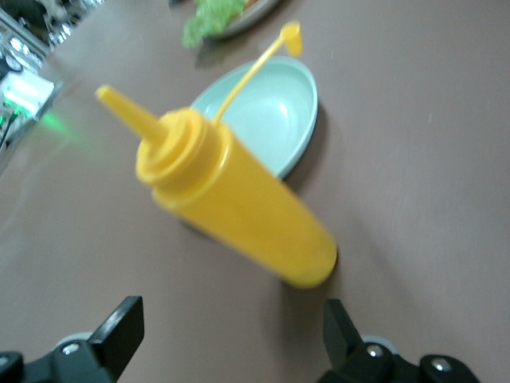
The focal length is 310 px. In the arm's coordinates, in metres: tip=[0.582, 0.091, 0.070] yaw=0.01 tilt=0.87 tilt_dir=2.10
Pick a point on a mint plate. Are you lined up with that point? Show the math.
Mint plate: pixel (275, 120)
Going straight down, the gripper lands at: (292, 327)
Error right in the picture ≈ 0.001 m
Error up in the picture ≈ 0.204 m
Picture right, in the arm's axes = (cos(yaw), sin(yaw)) = (cos(0.01), sin(0.01)) = (1.000, 0.010)
Picture up, in the arm's axes = (-sin(yaw), cos(yaw)) = (-0.010, 1.000)
Move = error right × picture right + error up × picture up = 0.001 × (1.000, 0.010) + 0.204 × (-0.010, 1.000) = (-0.001, 0.204) m
Goal = tip + move = (0.582, 0.091) + (-0.001, 0.204) = (0.581, 0.295) m
Length of the move = √((-0.001)² + 0.204²) = 0.204 m
Lined up (within 0.02 m)? 0.204 ≥ 0.02, so no
